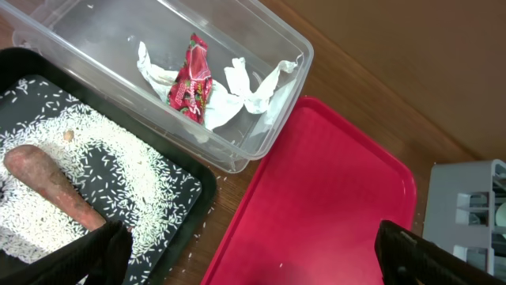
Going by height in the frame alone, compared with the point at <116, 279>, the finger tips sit higher.
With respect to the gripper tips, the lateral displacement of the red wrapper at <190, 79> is 8.5 cm left.
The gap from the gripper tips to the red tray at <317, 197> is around 33.1 cm.
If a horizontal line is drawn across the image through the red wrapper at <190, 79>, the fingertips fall below it.
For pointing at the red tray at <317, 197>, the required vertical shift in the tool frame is down.
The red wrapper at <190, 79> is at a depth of 34.3 cm.
